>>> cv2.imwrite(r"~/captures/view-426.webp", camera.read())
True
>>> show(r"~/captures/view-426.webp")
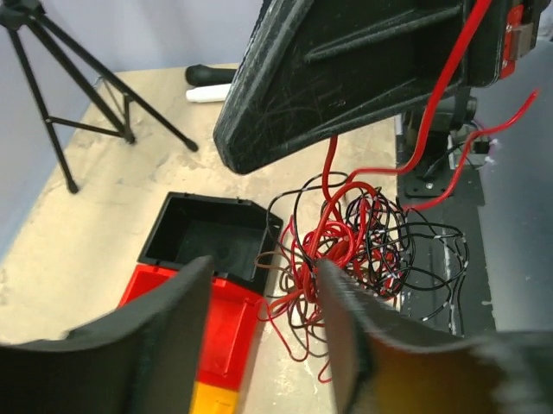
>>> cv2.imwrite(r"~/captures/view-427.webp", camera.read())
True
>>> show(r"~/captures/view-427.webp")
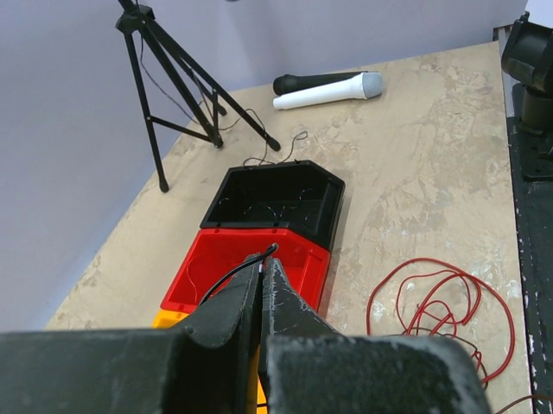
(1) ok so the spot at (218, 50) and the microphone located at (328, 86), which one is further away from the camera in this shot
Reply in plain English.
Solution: I think the spot at (218, 50).
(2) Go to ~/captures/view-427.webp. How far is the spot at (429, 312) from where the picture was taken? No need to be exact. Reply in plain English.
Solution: 14 inches from the camera.
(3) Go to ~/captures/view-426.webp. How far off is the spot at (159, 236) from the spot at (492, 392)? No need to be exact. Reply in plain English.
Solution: Just about 20 inches.
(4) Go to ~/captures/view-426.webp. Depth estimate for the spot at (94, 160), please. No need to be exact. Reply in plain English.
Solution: It's 28 inches away.
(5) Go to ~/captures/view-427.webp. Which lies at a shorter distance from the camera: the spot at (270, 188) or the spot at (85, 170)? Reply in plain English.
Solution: The spot at (270, 188).
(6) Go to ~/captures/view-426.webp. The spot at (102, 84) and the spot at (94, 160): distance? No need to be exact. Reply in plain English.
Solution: Somewhere around 11 inches.
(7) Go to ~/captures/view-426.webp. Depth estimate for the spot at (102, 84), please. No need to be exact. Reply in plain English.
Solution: The depth is 34 inches.
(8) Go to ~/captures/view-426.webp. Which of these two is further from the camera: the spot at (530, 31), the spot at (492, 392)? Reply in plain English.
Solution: The spot at (530, 31) is deeper.
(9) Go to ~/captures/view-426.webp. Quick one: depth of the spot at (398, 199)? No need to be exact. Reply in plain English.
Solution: I'd estimate 21 inches.
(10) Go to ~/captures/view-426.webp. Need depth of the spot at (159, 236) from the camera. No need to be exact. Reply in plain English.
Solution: I'd estimate 20 inches.
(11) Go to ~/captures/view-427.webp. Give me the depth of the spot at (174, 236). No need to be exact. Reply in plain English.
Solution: It's roughly 24 inches from the lens.
